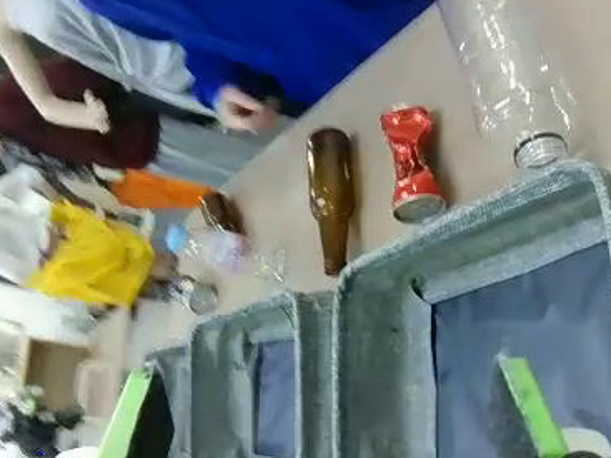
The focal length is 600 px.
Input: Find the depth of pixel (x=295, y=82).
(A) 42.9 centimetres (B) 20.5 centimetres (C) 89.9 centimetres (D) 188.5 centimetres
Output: C
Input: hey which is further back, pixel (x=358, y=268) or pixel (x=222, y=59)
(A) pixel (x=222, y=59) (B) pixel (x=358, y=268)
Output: A
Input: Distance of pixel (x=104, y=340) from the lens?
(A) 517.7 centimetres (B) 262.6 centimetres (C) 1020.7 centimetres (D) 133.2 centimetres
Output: B
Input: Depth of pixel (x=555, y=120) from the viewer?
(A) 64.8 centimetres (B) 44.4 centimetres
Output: B
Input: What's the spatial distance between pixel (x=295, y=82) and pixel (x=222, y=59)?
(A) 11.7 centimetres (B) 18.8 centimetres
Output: A
